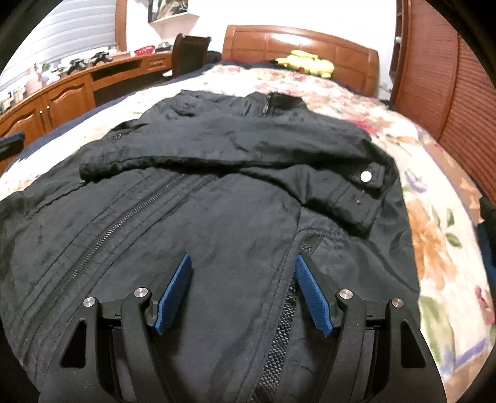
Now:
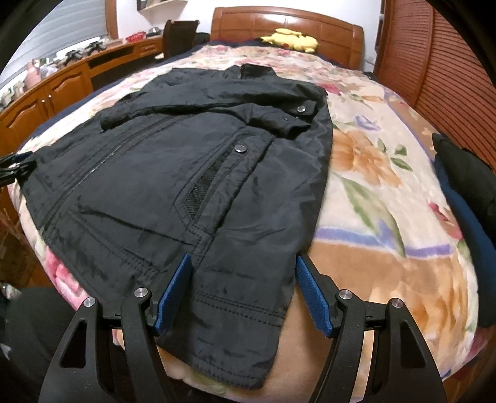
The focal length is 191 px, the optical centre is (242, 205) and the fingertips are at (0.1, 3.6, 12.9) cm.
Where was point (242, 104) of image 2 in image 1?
[292, 167]
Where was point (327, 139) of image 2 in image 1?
[410, 238]
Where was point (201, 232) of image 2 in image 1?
out of view
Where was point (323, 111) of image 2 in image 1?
[397, 186]
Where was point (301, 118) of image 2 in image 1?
[368, 192]
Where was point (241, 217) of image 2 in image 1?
out of view
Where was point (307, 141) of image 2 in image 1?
[387, 244]
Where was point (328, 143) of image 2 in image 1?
[411, 249]
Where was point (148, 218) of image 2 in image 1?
out of view
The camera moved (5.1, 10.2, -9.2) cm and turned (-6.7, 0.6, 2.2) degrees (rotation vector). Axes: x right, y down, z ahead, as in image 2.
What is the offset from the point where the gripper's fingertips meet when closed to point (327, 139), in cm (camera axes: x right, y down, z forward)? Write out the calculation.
Same point in image 1: (410, 238)
Lens distortion: too large to triangulate
Depth ≈ 23.2 cm
Right of the camera ≈ 11.7 cm
Down from the camera ≈ -9.1 cm
From the fingertips = (right, down, depth) - fingertips = (11.7, -9.1, 23.2) - (0.1, 3.6, 12.9) = (11.6, -12.7, 10.3) cm
If I closed now, would that point be between the fingertips? no
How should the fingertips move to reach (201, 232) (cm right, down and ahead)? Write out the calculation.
Same point in image 1: out of view, so can't triangulate
Depth ≈ 13.9 cm
Right of the camera = (x - centre x) × depth / focal length = (201 - 242) × 13.9 / 191 = -3.0 cm
Down from the camera = (y - centre y) × depth / focal length = (232 - 205) × 13.9 / 191 = 2.0 cm
From the fingertips = (right, down, depth) - fingertips = (-3.0, 2.0, 13.9) - (0.1, 3.6, 12.9) = (-3.1, -1.6, 1.0) cm
If I closed now, would that point be between the fingertips? maybe
